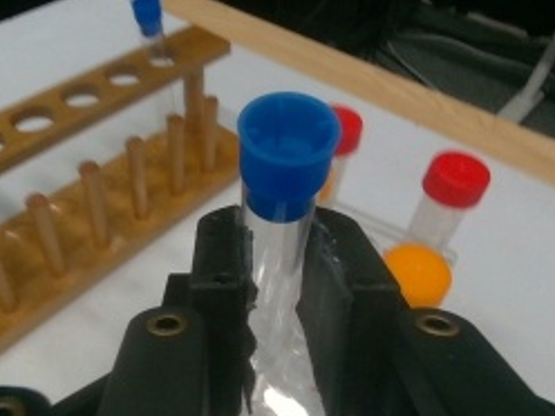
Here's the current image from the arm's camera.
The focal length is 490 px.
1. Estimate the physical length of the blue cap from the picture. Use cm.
1.9 cm.
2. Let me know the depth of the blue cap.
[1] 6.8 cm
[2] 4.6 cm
1
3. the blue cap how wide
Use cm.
1.2 cm.
